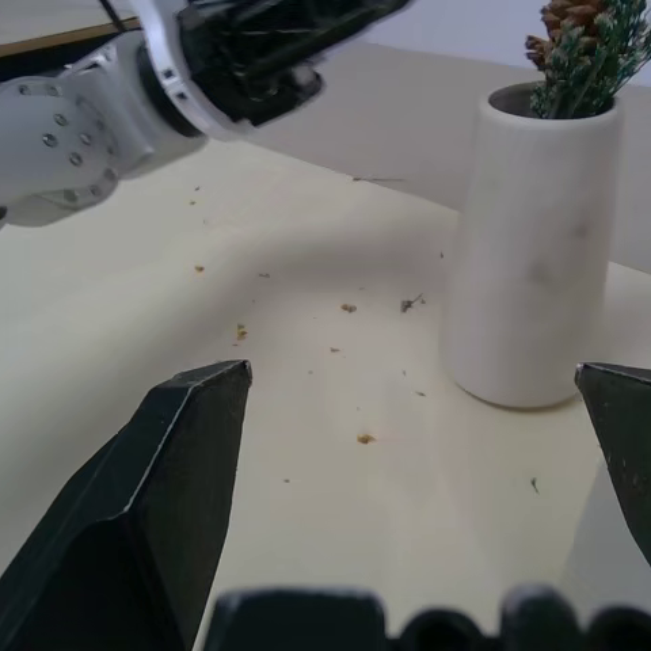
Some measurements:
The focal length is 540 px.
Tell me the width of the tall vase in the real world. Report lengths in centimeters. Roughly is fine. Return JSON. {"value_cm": 7}
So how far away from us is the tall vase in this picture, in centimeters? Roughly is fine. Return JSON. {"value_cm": 21}
